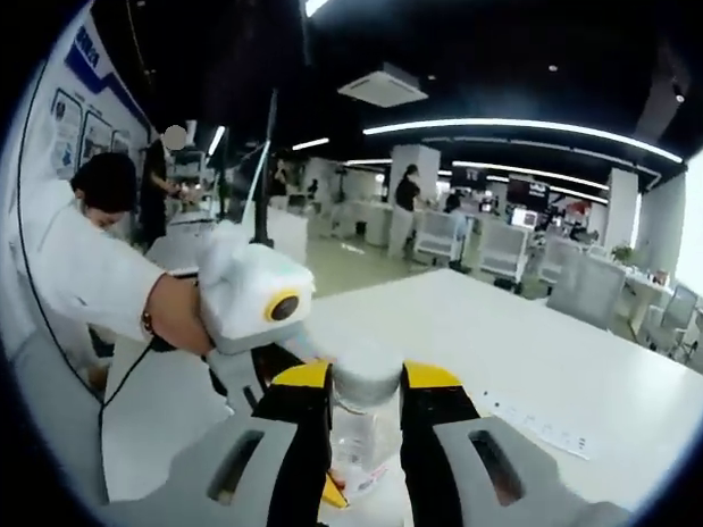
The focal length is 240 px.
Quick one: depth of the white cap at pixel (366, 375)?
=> About 0.099 meters from the camera.
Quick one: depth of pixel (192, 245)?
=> About 0.526 meters from the camera.
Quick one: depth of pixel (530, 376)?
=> About 0.351 meters from the camera.
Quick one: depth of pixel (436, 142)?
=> About 5.041 meters from the camera.
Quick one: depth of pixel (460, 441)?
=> About 0.045 meters from the camera.
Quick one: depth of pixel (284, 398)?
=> About 0.073 meters from the camera.
